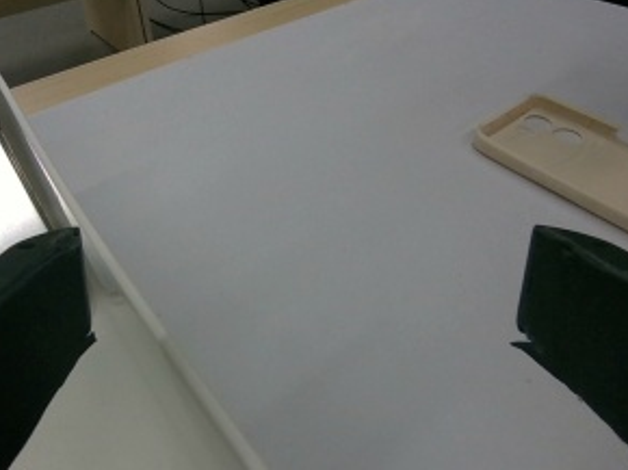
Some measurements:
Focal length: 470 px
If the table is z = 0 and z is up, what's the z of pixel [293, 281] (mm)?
Its height is 0 mm.
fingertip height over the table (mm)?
The tips are 109 mm up.
